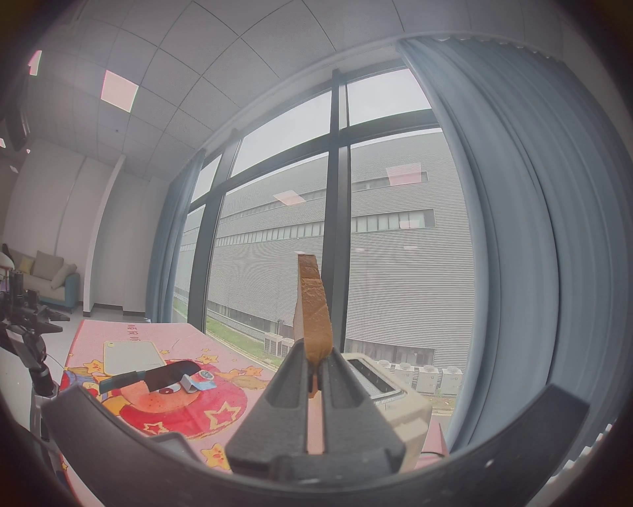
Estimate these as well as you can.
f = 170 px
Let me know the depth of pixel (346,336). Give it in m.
roughly 0.735 meters
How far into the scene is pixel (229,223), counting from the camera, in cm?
roughly 151.8 centimeters
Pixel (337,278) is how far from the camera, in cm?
roughly 74.8 centimeters
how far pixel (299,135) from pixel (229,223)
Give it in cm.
roughly 101.0 centimeters
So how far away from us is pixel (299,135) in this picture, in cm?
roughly 125.5 centimeters
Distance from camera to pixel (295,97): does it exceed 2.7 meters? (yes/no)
no
